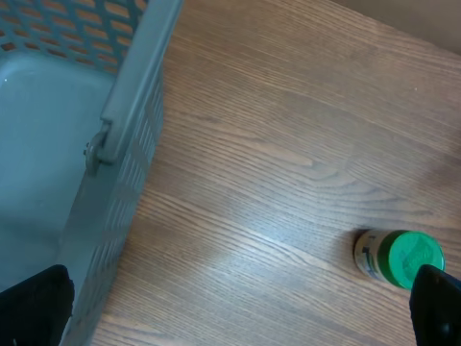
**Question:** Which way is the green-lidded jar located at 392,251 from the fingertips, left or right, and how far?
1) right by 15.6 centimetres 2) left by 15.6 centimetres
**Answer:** 1

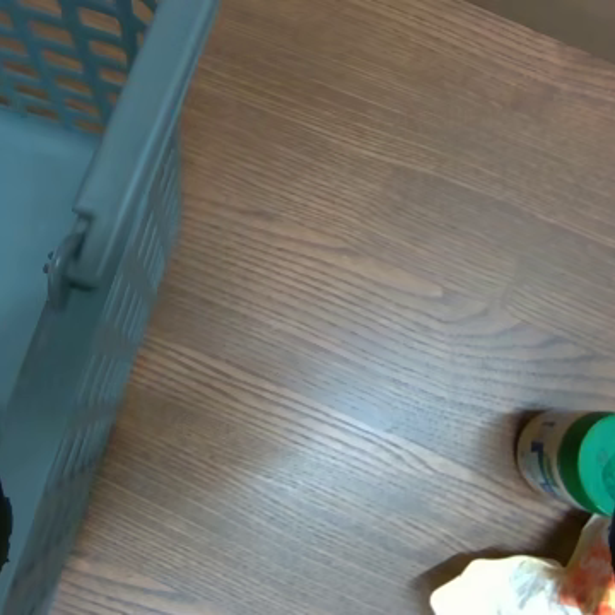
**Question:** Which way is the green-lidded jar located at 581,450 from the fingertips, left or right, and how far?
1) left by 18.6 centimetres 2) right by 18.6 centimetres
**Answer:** 2

